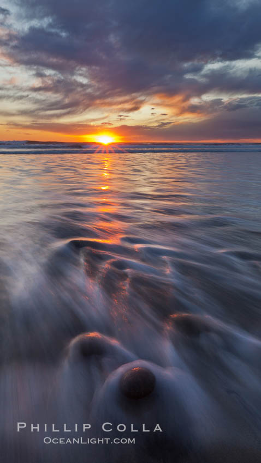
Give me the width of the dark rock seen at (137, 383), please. 12.0 cm.
